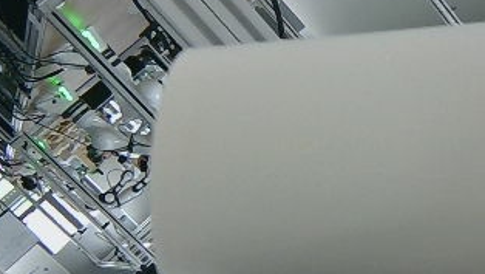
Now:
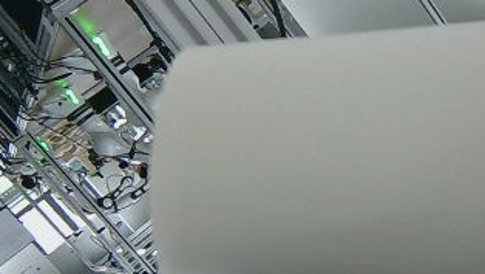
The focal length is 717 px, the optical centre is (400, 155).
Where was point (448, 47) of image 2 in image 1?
moved
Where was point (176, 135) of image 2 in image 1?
moved
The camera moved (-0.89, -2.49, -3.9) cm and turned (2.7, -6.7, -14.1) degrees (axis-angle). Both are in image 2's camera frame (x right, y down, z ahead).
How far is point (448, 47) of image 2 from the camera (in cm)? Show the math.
Same point in image 1: it moved, so can't triangulate
Depth ≈ 12.4 cm
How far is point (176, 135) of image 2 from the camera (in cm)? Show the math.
Same point in image 1: it moved, so can't triangulate
Depth ≈ 13.1 cm
